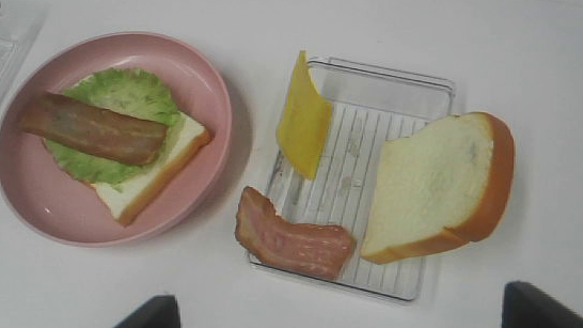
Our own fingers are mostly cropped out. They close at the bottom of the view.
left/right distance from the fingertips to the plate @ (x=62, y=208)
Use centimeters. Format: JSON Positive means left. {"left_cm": 22.6}
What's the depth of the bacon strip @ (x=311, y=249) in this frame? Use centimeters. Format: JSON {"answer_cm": 43.8}
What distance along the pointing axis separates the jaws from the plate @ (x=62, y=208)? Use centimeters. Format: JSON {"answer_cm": 32.8}
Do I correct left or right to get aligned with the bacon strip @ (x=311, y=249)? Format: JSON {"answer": "left"}
